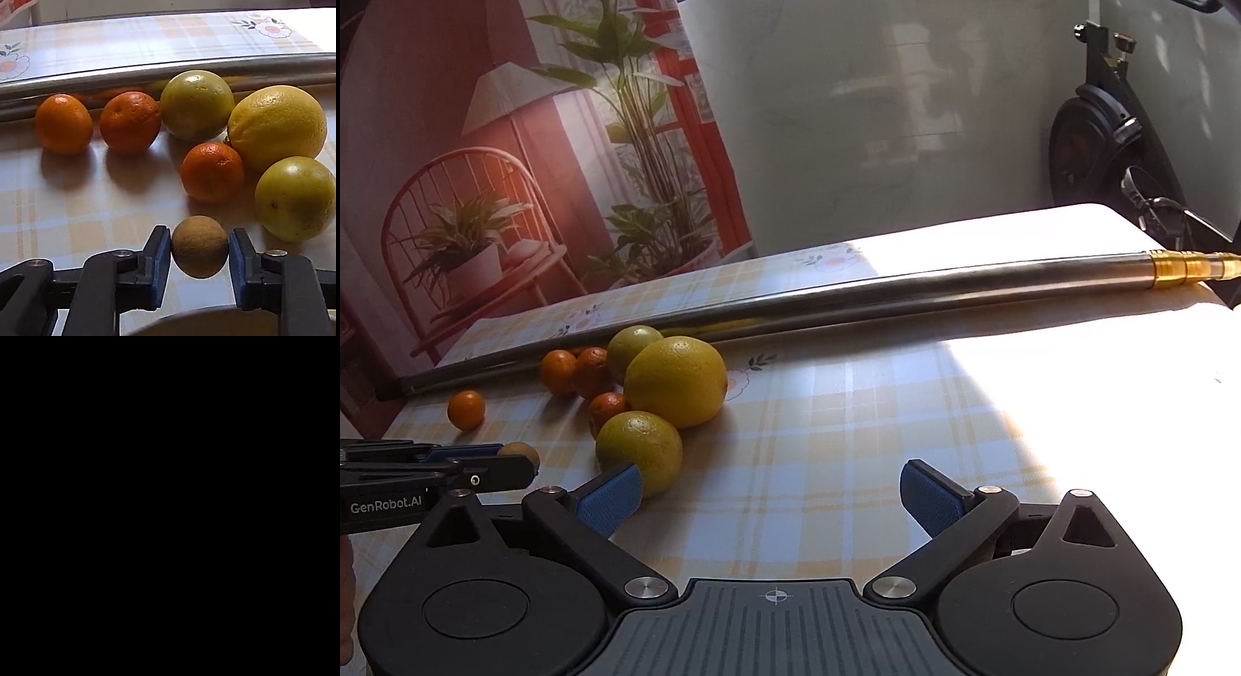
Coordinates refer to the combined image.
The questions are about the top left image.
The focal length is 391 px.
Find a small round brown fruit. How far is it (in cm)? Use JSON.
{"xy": [199, 247], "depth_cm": 13.4}
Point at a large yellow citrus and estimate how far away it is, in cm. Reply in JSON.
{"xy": [277, 128], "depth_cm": 22.0}
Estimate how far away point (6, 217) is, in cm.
20.4
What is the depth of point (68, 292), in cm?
9.0
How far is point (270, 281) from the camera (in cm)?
9.9
